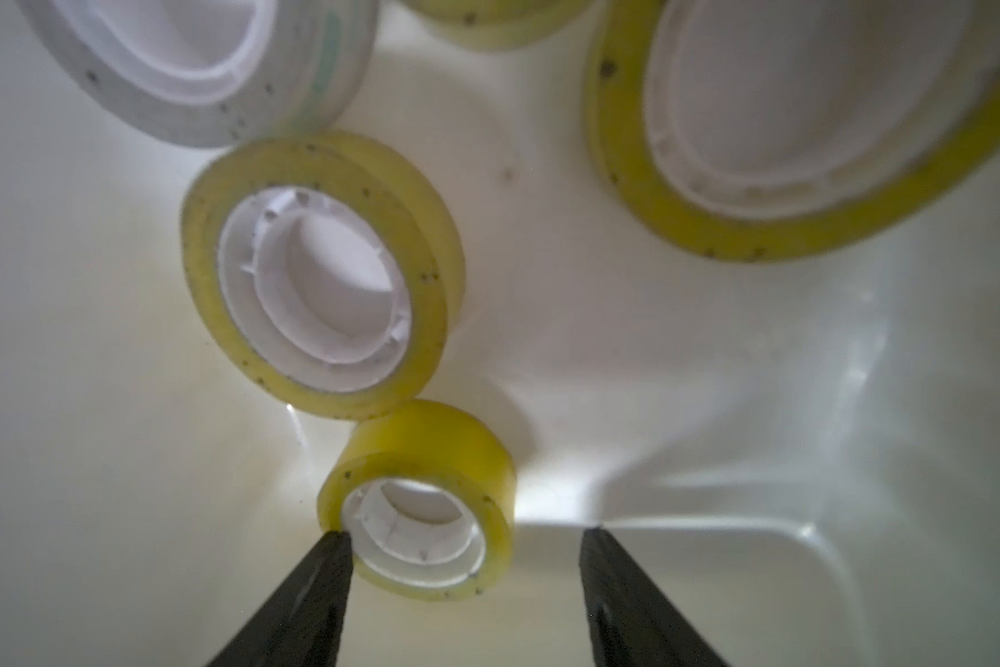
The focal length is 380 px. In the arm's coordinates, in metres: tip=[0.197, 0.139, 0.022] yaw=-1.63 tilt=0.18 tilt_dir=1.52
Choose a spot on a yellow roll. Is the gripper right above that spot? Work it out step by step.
Yellow roll: at (332, 330)
Spot straight below the gripper: (463, 548)
Offset right in the picture ≈ -0.029 m
Offset up in the picture ≈ 0.052 m
Picture right, in the arm's axes = (cos(yaw), sin(yaw)) = (cos(-1.63), sin(-1.63)) = (-0.059, -0.998)
Picture up, in the arm's axes = (-sin(yaw), cos(yaw)) = (0.998, -0.059)
Move = offset right * picture right + offset up * picture up = -0.029 * (-0.059, -0.998) + 0.052 * (0.998, -0.059) = (0.054, 0.026) m
Target = tip + move = (0.197, 0.139) + (0.054, 0.026) = (0.251, 0.165) m
Length of the move = sqrt(0.054^2 + 0.026^2) = 0.060 m
Lined up (within 0.02 m)? 0.060 >= 0.02, so no
